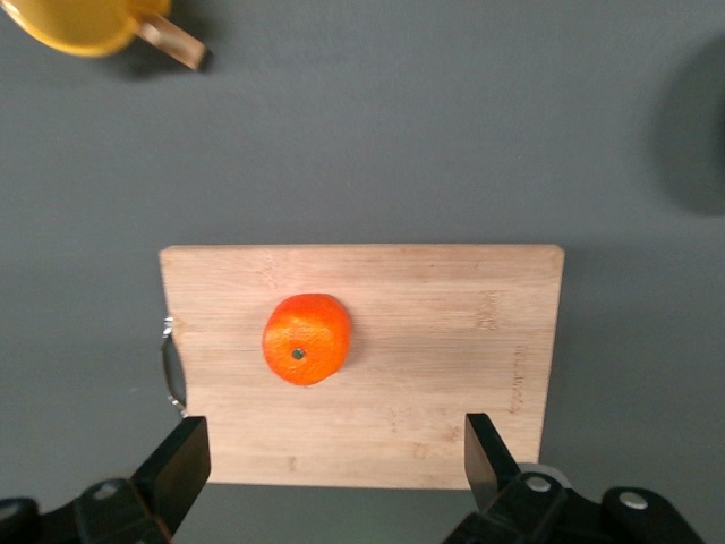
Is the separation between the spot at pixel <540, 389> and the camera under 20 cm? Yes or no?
No.
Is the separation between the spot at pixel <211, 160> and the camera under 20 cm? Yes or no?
No.
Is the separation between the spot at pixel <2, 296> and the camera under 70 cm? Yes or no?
Yes.
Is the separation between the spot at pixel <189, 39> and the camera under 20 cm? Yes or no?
No.
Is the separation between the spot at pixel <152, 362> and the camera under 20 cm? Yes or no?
No.
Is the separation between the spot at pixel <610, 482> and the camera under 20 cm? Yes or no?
No.
